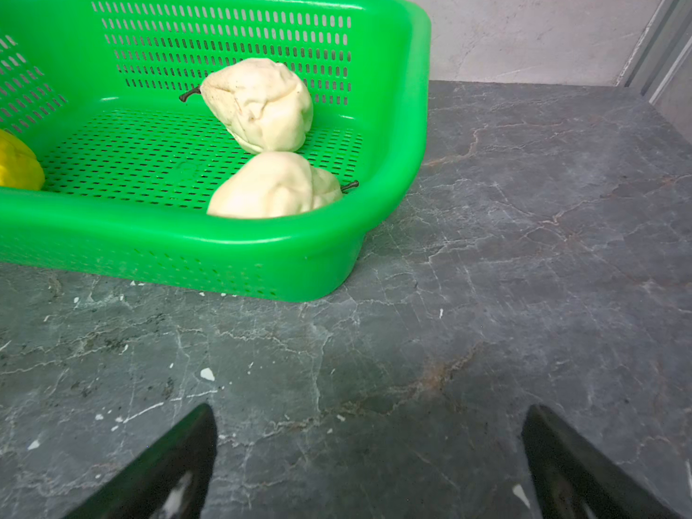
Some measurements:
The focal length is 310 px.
**Question:** Determine whether the green basket at <72, 57> is within 20 centimetres of the end-effector fingertips.
Options: Yes | No
**Answer:** No

